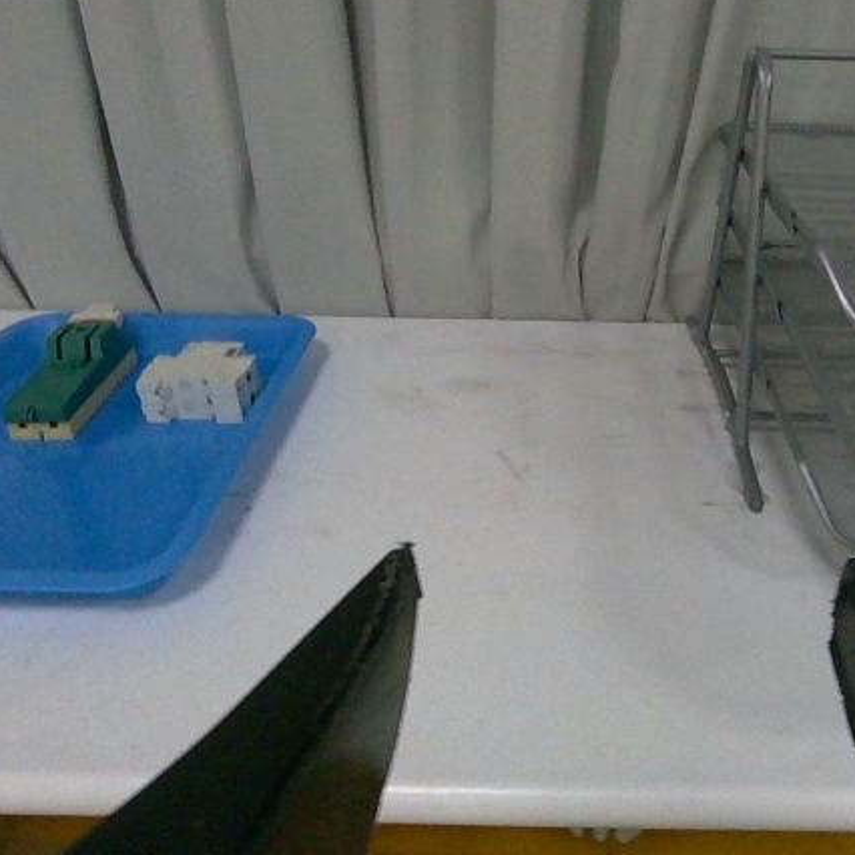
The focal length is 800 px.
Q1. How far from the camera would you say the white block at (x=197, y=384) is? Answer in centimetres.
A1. Roughly 58.1 centimetres

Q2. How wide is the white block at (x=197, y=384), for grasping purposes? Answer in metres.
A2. Roughly 0.086 metres

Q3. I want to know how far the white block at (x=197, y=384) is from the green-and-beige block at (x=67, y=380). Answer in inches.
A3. Roughly 4.2 inches

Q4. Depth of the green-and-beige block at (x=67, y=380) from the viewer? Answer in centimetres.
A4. Roughly 59.6 centimetres

